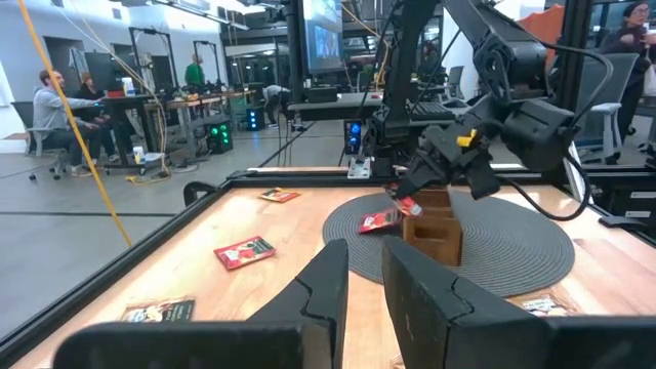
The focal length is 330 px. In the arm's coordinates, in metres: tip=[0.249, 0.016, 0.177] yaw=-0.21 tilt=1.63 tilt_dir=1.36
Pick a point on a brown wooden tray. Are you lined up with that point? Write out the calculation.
Brown wooden tray: pixel (436, 238)
Spot straight below the gripper: below the picture
Gap right in the picture ~ 0.120 m
Gap up in the picture ~ 0.303 m
Picture right, in the arm's axes = (cos(yaw), sin(yaw)) = (cos(-0.21), sin(-0.21)) = (0.978, -0.208)
Picture up, in the arm's axes = (-sin(yaw), cos(yaw)) = (0.208, 0.978)
Move = gap right * picture right + gap up * picture up = 0.120 * (0.978, -0.208) + 0.303 * (0.208, 0.978) = (0.180, 0.271) m
Goal = tip + move = (0.249, 0.016) + (0.180, 0.271) = (0.429, 0.287) m
Distance to move = sqrt(0.180**2 + 0.271**2) = 0.325 m
Lined up (within 0.02 m)? 0.325 >= 0.02, so no
